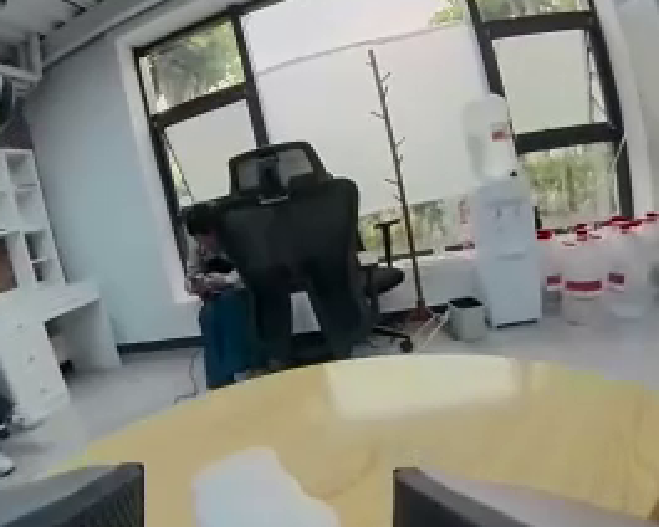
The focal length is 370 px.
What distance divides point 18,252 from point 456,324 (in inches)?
125.70

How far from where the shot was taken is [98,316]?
261.9cm

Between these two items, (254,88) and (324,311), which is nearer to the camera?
(324,311)

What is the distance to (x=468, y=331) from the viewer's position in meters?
2.164

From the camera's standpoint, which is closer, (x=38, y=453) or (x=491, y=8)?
(x=38, y=453)

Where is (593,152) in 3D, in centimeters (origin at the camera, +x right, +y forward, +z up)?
(202.1, 262.6, 84.5)

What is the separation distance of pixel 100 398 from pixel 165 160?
2012 mm

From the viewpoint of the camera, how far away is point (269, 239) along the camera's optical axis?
1.281 metres

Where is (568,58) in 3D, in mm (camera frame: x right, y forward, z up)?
(1832, 2508, 1530)

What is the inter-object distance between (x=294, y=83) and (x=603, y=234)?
2301mm

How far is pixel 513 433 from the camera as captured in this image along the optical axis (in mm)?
267

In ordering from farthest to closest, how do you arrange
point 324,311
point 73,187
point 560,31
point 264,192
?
point 73,187
point 560,31
point 324,311
point 264,192

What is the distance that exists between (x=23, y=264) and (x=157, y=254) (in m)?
1.103

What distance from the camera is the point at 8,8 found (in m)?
1.899

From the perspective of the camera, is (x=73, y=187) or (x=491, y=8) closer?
(x=491, y=8)

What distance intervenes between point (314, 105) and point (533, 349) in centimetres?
218.6

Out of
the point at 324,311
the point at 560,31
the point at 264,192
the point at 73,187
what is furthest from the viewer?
the point at 73,187

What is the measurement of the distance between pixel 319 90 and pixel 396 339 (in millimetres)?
1876

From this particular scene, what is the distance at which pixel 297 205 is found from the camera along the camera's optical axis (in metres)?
1.222

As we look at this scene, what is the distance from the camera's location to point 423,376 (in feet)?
1.245

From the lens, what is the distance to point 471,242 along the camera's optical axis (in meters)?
2.816

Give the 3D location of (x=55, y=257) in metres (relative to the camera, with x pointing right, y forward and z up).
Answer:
(-2.228, 2.573, 0.081)

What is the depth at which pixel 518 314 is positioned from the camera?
2.210 m
